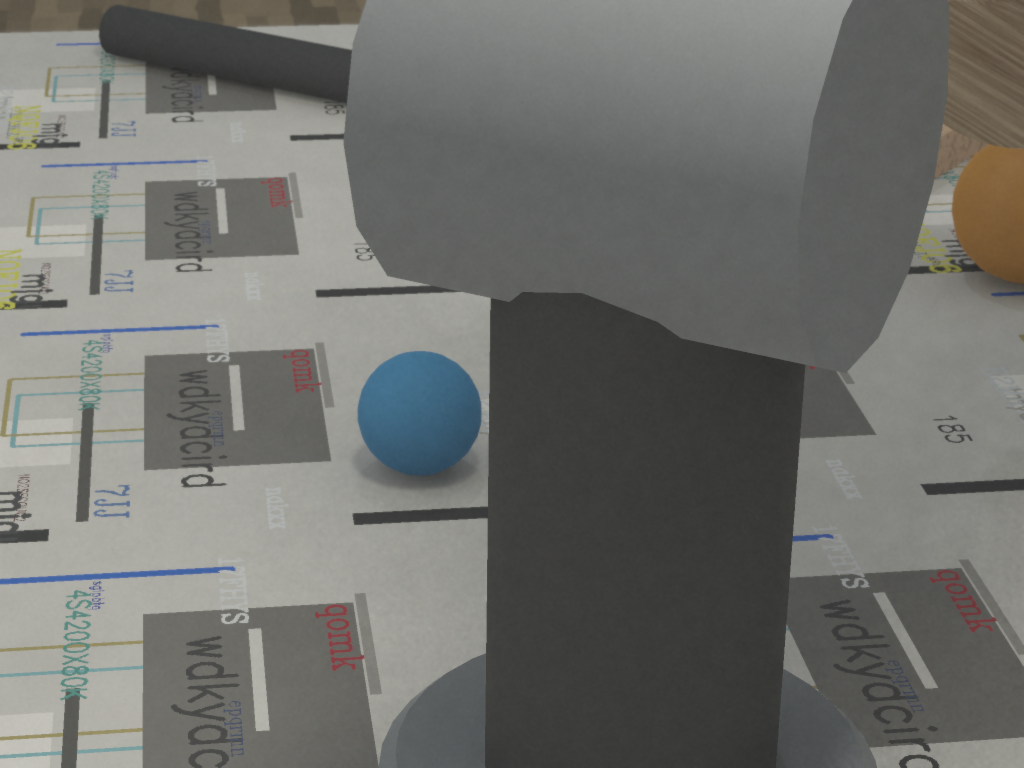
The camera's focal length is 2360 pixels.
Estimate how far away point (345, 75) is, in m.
1.088
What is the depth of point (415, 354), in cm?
74.9
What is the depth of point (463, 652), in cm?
66.2
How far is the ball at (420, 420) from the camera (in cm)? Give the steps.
True size ≈ 3.9 cm
Endpoints: (420, 351), (420, 474)
Size in pixels = 474 − 351 = 123 px
Distance from the camera = focal length × true size ÷ size in pixels = 2360 × 3.9 ÷ 123 = 74.8 cm
